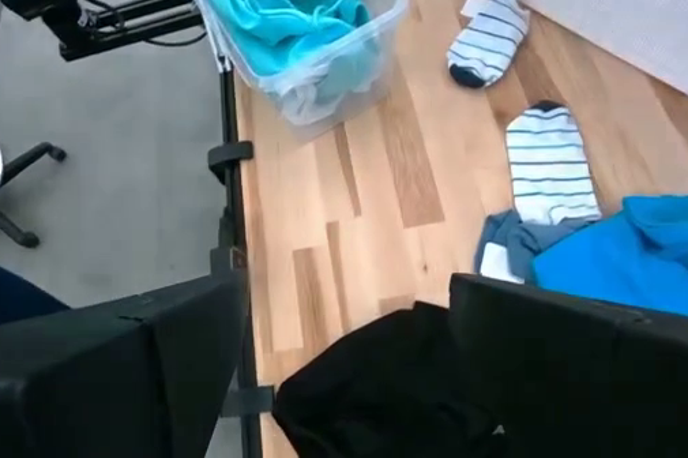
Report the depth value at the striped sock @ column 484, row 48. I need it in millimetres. Estimated at 556 mm.
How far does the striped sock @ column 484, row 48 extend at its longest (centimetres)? close to 13.0 cm
